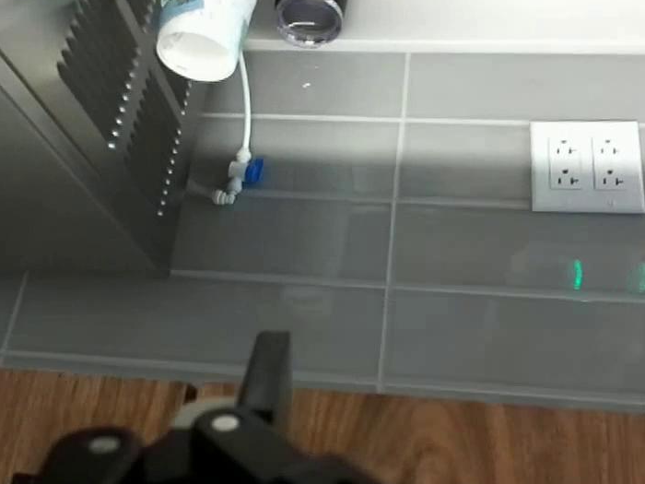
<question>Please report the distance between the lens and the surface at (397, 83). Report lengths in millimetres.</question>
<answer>around 814 millimetres</answer>
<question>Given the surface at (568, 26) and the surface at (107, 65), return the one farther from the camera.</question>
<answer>the surface at (568, 26)</answer>
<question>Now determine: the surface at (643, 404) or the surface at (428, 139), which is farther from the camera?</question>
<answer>the surface at (428, 139)</answer>
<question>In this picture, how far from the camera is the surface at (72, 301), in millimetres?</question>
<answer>around 736 millimetres</answer>
